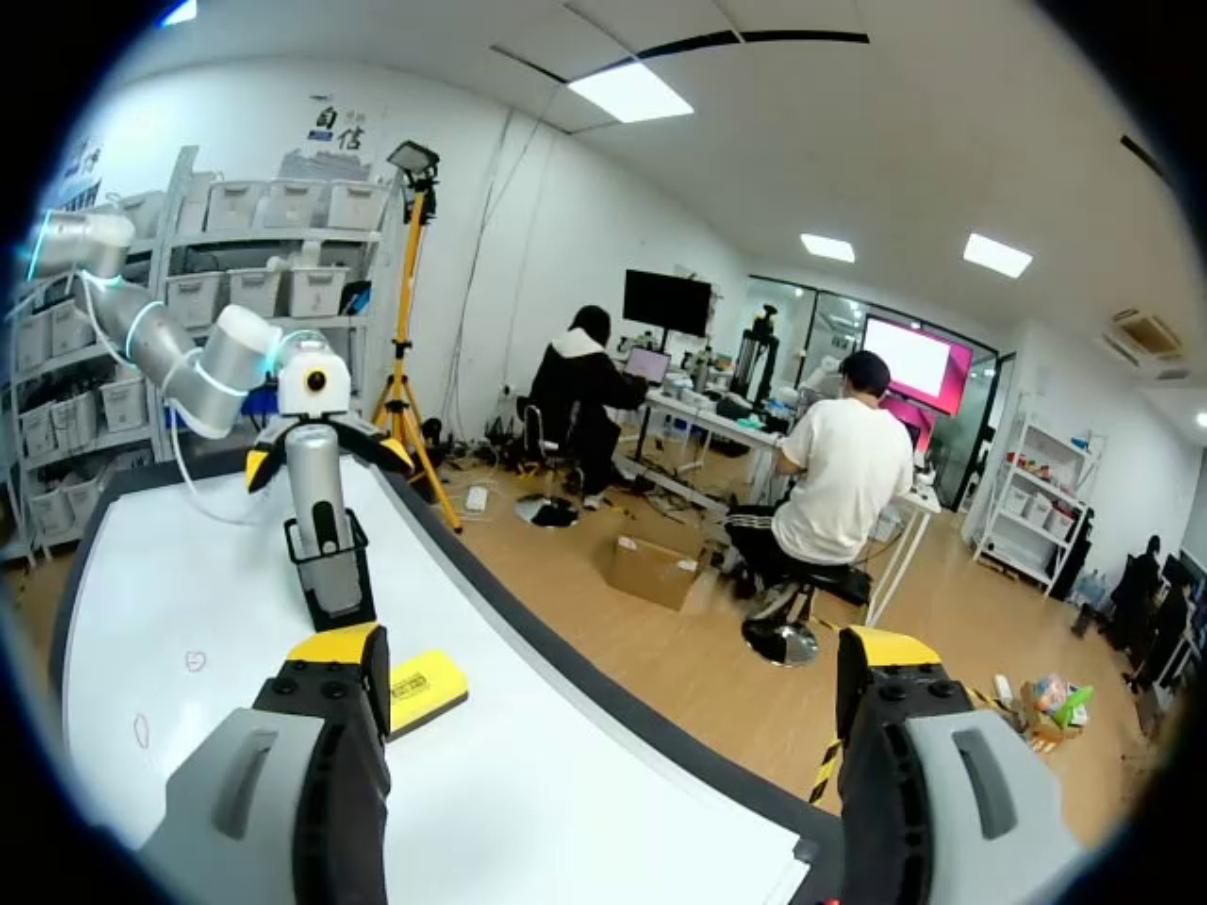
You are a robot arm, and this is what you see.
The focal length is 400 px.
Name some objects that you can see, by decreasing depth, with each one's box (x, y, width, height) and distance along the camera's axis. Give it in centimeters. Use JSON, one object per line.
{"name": "black monitor", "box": [622, 270, 89, 67], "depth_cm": 235.7}
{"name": "laptop", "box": [622, 347, 49, 40], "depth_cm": 226.1}
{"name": "yellow tripod", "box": [373, 189, 89, 345], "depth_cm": 165.9}
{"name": "cardboard box", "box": [607, 517, 96, 94], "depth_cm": 156.7}
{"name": "black stool", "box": [741, 562, 130, 104], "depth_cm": 147.3}
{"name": "pink display screen", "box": [864, 317, 109, 100], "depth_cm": 144.0}
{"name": "white plastic bin", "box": [289, 268, 58, 51], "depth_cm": 127.7}
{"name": "white plastic bin", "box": [328, 179, 59, 51], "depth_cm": 124.7}
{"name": "black holder", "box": [283, 509, 94, 123], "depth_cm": 26.2}
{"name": "yellow whiteboard eraser", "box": [389, 650, 79, 91], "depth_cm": 26.1}

